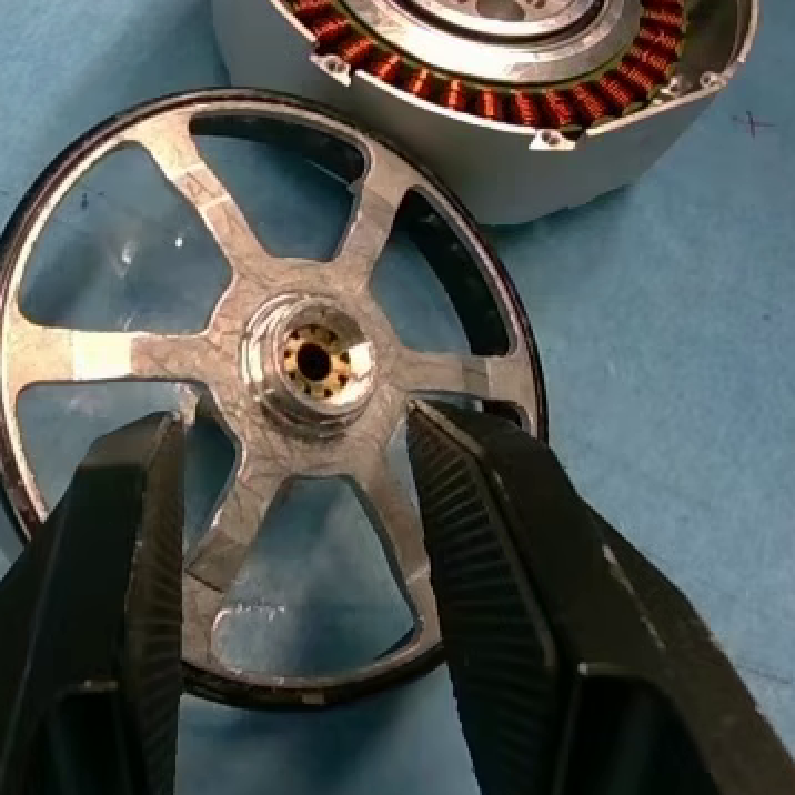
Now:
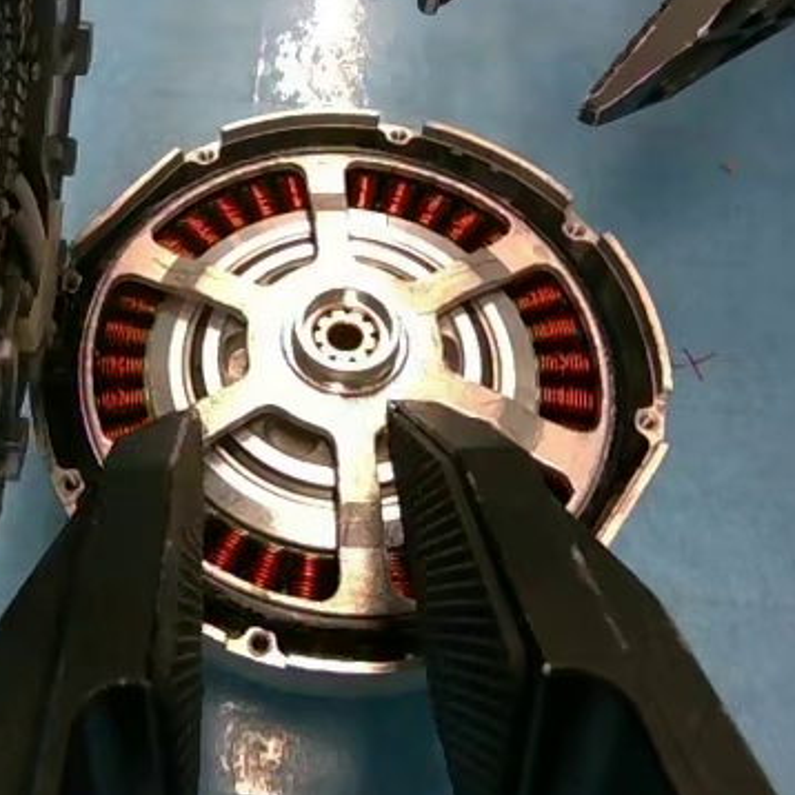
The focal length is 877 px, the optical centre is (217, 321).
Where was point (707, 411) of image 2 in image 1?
[747, 161]
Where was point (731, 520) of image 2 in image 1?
[735, 234]
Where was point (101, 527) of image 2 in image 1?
on the gripper
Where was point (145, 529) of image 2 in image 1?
on the gripper
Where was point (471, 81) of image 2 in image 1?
out of view
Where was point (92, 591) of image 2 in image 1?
on the gripper
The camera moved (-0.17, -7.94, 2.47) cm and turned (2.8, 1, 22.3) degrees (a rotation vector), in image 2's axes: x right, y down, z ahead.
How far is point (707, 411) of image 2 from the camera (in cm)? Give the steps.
In image 1: (747, 161)
Lens distortion: small
Corrected for the turn = (747, 161) rotated by (-2.8, -1, -22.3) degrees = (630, 24)
Shift in y = 24 − 411 = -387 px
Pixels from centre = 24 − 321 = -297 px
Depth = (focal length × move down − pixels from centre × move ahead) ÷ shift = (877 × (-7.94) − (-297) × 2.47) ÷ (-387) = (-6963.38 − (-733.59)) ÷ (-387) = -6229.79 ÷ (-387) = 16.1 cm
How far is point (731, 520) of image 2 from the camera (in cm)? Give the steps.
In image 1: (735, 234)
Lens distortion: small
Corrected for the turn = (735, 234) rotated by (-2.8, -1, -22.3) degrees = (648, 93)
Shift in y = 93 − 520 = -427 px
Pixels from centre = 93 − 321 = -228 px
Depth = (focal length × move down − pixels from centre × move ahead) ÷ shift = (877 × (-7.94) − (-228) × 2.47) ÷ (-427) = (-6963.38 − (-563.16)) ÷ (-427) = -6400.22 ÷ (-427) = 15.0 cm
